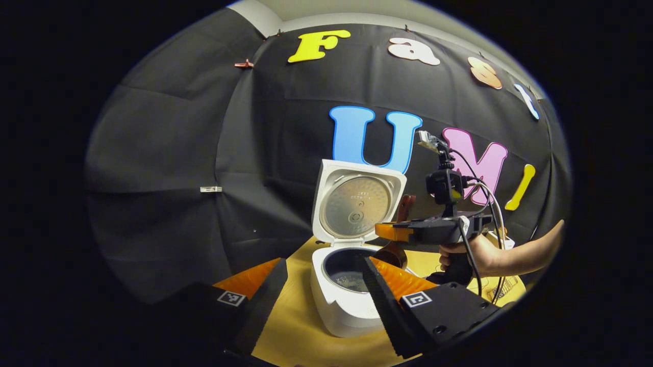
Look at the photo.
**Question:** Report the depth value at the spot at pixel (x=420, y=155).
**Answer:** 521 millimetres

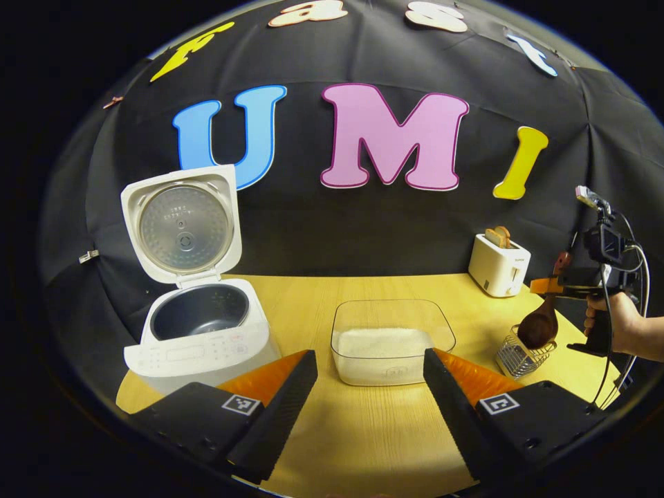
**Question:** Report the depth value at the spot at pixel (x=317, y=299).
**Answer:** 638 millimetres

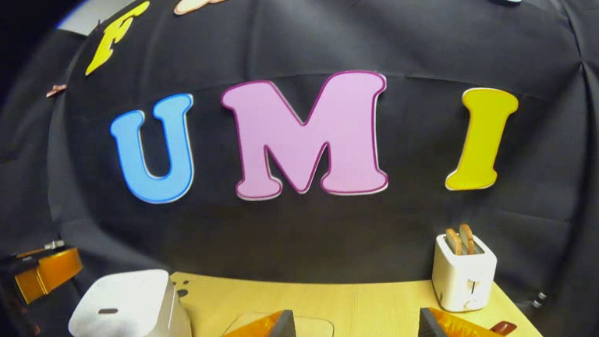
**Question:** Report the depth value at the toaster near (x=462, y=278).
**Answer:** 414 millimetres

